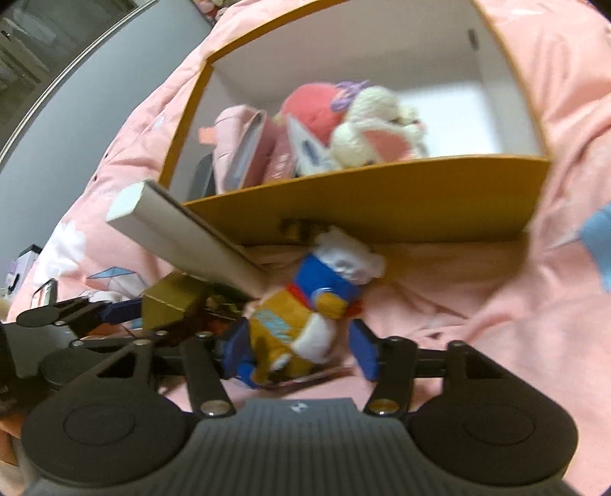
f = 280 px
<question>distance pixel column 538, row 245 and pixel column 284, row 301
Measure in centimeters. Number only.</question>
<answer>17.1</answer>
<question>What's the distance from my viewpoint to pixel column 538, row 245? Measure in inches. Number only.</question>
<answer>5.2</answer>
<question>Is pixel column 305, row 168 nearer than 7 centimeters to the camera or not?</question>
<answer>no</answer>
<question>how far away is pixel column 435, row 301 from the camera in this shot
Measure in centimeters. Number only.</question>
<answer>19.0</answer>
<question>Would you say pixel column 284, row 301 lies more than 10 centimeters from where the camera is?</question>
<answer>yes</answer>
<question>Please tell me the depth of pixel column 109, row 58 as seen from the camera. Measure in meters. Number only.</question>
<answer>1.032</answer>
